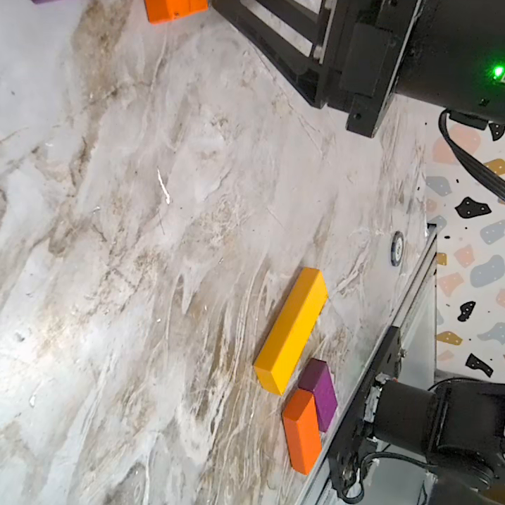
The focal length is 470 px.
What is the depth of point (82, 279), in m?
0.205
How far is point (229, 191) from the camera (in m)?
0.284
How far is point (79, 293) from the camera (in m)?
0.205
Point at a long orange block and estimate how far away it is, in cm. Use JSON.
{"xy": [301, 411], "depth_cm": 37.0}
